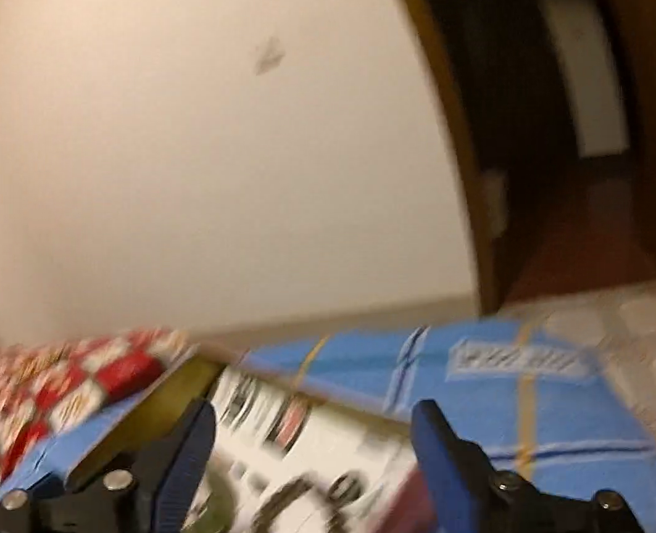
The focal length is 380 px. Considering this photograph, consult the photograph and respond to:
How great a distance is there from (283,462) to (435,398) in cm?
9.8

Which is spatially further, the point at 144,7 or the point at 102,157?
the point at 102,157

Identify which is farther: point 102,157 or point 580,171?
point 580,171

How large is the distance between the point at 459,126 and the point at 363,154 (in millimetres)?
304

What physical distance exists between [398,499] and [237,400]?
0.165 metres

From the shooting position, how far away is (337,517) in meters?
0.157

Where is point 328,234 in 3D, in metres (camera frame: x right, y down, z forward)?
(0.000, -0.109, 1.269)

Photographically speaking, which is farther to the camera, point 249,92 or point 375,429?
point 249,92

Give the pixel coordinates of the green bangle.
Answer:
(211, 519)

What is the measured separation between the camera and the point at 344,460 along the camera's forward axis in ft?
0.610

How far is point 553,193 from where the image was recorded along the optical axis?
6.793 ft

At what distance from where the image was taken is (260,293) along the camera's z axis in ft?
4.714

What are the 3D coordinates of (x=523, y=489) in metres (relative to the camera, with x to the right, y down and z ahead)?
(0.043, 0.046, 0.063)

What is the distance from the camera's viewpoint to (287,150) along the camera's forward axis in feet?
3.819

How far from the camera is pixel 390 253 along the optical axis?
49.34 inches

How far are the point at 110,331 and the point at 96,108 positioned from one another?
1.155 m

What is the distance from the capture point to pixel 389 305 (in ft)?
4.403

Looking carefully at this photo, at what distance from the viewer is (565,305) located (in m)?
1.127
